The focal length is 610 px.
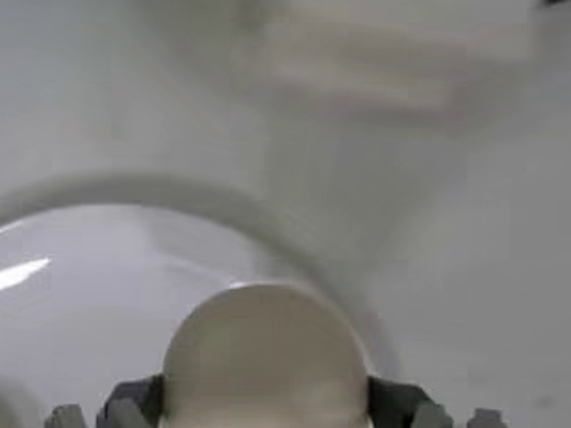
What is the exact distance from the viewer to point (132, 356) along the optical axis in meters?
0.340

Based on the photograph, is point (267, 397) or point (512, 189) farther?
point (512, 189)

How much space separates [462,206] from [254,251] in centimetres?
14.0

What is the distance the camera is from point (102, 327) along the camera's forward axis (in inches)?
13.35

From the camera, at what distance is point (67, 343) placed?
1.099 ft

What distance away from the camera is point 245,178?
1.224 feet

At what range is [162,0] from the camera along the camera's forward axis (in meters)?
0.386

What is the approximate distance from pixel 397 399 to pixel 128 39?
27.9 cm

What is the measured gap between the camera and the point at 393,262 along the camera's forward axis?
379mm

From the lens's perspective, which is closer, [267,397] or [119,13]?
[267,397]

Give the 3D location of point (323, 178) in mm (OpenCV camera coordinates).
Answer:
(22, -21, 381)

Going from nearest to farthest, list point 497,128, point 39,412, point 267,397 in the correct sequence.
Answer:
point 267,397 < point 39,412 < point 497,128

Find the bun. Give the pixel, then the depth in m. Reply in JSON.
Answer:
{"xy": [262, 365], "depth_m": 0.220}

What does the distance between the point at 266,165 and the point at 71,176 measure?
0.118 meters

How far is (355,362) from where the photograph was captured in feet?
0.740

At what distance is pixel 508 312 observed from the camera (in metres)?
0.384

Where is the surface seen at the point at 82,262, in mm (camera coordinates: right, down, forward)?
(-115, 27, 333)

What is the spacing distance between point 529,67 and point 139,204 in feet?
0.878
